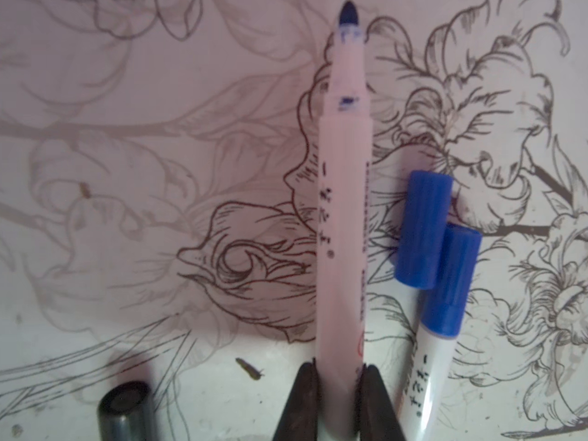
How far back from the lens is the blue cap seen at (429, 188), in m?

0.094

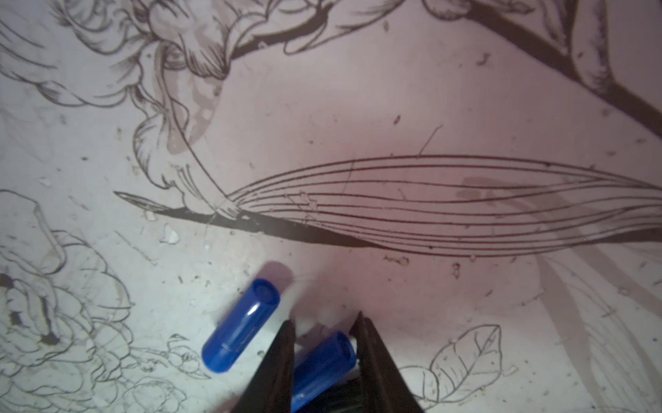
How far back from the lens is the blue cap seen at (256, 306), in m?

0.084

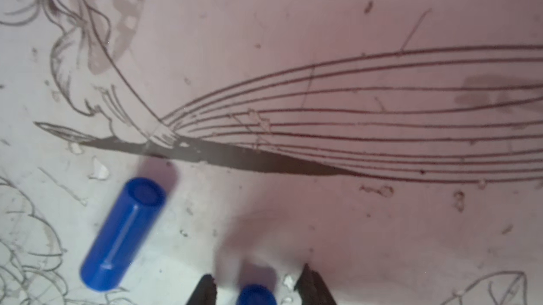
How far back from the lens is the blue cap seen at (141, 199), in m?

0.087

